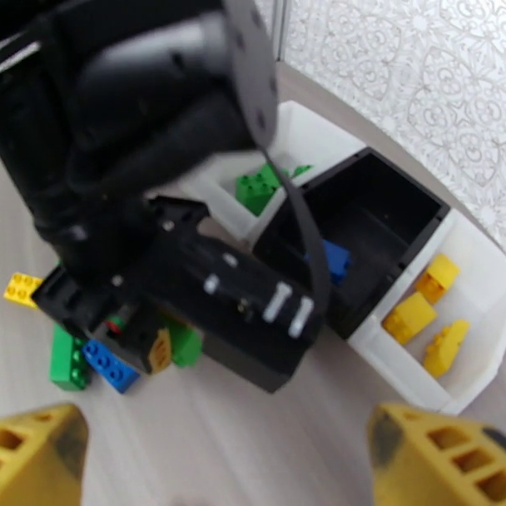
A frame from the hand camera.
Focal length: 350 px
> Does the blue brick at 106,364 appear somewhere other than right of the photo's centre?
Yes
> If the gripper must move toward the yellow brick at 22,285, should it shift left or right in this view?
Left
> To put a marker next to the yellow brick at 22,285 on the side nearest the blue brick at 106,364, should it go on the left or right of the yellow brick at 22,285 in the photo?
Right
